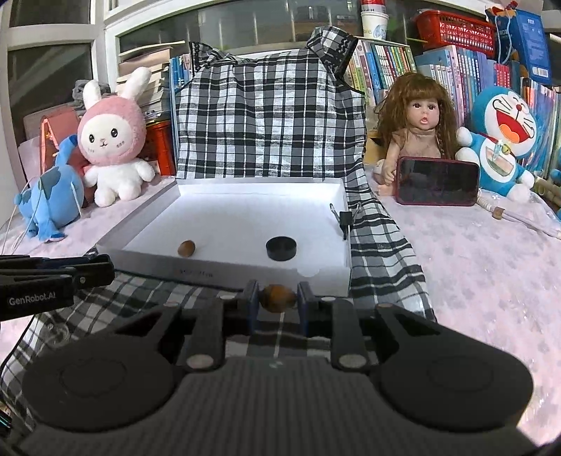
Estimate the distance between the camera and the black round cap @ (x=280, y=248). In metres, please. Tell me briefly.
Close to 0.293 metres.

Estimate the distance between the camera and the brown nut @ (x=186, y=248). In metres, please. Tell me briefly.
Close to 0.301 metres.

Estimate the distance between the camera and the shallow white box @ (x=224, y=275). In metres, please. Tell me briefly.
Close to 0.246 metres.

